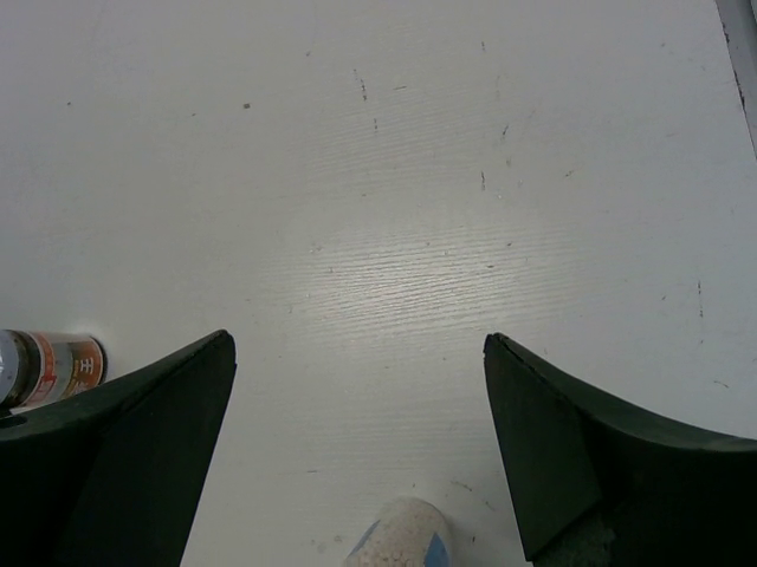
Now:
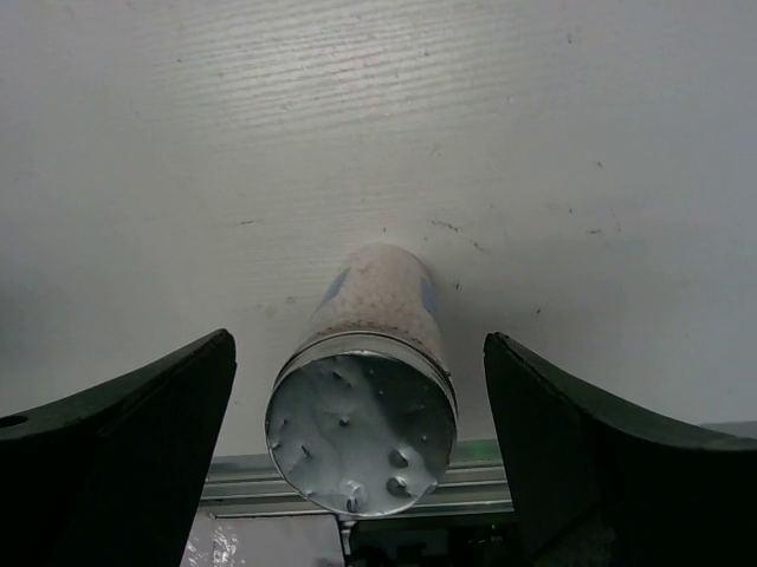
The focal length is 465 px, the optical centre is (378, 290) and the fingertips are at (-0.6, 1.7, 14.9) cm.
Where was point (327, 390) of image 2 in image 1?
out of view
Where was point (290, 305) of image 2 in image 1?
[337, 543]
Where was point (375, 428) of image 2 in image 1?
out of view
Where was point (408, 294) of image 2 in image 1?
[414, 552]
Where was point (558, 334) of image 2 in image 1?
out of view
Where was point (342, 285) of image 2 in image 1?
[368, 538]
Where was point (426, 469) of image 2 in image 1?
out of view
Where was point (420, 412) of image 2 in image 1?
out of view
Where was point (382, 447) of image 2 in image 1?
out of view
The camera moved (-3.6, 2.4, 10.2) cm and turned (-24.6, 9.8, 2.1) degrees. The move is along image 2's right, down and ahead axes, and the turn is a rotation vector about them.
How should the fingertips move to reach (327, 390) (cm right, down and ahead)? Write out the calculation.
Match in image 1: out of view, so can't triangulate
Depth ≈ 13.2 cm
Right of the camera = (x − centre x) × depth ÷ focal length = (327 − 378) × 13.2 ÷ 465 = -1.4 cm
Down from the camera = (y − centre y) × depth ÷ focal length = (390 − 290) × 13.2 ÷ 465 = 2.8 cm
Offset = (right, down, depth) − fingertips = (-1.4, 2.8, 13.2) − (-0.6, 1.7, 14.9) = (-0.8, 1.1, -1.7) cm
Is that point where the fingertips would close? yes
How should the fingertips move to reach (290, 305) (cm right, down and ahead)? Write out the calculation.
Match in image 1: (337, 543)
Lens distortion: small, but the shift is too small to rely on once the turn is undone
Depth ≈ 28.3 cm
Right of the camera = (x − centre x) × depth ÷ focal length = (290 − 378) × 28.3 ÷ 465 = -5.4 cm
Down from the camera = (y − centre y) × depth ÷ focal length = (305 − 290) × 28.3 ÷ 465 = 0.9 cm
Offset = (right, down, depth) − fingertips = (-5.4, 0.9, 28.3) − (-0.6, 1.7, 14.9) = (-4.8, -0.8, 13.4) cm
Is that point where the fingertips would close? no
